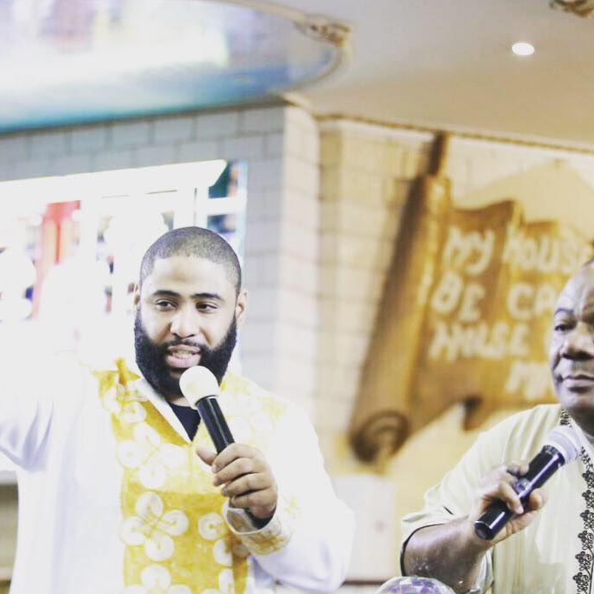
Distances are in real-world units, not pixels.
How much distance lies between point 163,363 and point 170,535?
0.30 metres

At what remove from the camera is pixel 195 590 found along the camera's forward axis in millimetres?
2265

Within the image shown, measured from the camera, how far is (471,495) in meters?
2.32

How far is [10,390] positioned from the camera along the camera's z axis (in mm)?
2276

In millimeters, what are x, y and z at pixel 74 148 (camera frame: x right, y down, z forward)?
(-1359, -908, 7997)

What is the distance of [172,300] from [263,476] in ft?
1.36

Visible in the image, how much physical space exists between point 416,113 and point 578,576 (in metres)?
5.54

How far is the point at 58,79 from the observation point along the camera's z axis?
727 cm

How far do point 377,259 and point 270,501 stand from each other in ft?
17.9

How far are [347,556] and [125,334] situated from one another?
16.8ft

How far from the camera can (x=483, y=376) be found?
24.3 ft

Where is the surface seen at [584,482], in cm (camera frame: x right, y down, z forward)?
(49, 32, 225)

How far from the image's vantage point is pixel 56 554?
2241 mm

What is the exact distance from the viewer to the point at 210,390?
2.12 meters

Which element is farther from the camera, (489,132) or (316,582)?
(489,132)

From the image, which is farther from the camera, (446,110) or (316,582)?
(446,110)

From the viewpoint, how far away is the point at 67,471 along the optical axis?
2.30 m

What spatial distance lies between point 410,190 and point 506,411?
1.39 m

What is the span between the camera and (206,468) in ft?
7.66

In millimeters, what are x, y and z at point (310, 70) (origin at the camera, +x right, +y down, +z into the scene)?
(69, -1204, 6944)
